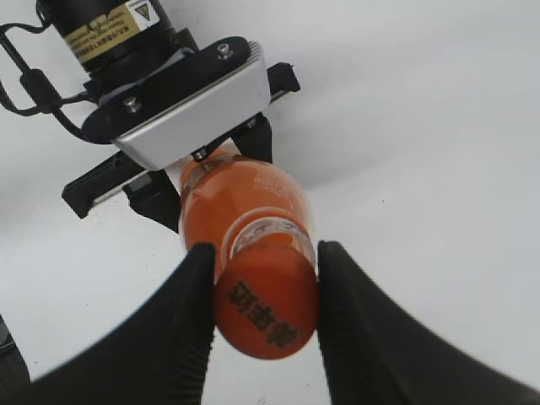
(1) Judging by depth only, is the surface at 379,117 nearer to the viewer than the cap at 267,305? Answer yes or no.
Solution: No
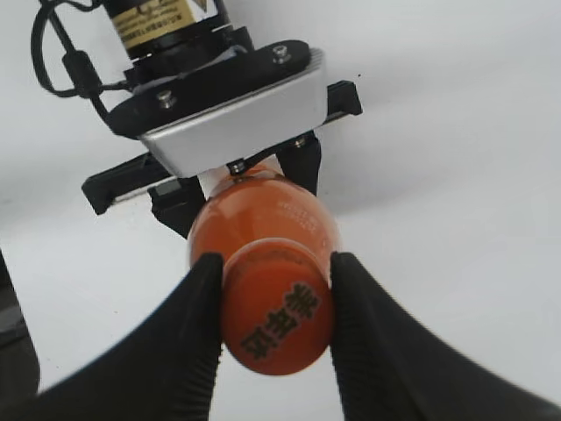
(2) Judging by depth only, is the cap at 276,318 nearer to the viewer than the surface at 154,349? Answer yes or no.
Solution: No
